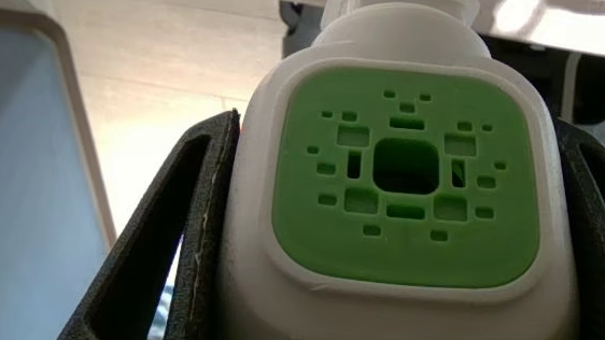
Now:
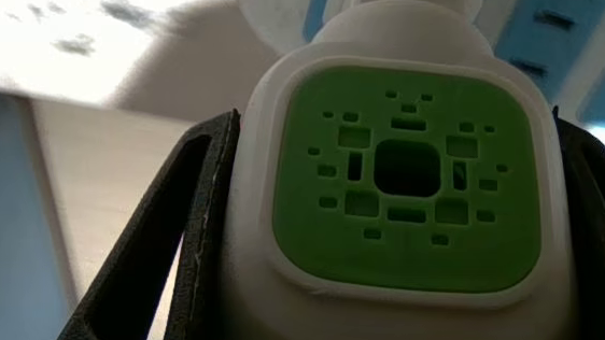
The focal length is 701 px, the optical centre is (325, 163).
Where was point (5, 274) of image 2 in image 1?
[44, 213]
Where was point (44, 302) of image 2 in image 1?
[80, 241]
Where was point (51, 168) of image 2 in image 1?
[83, 110]
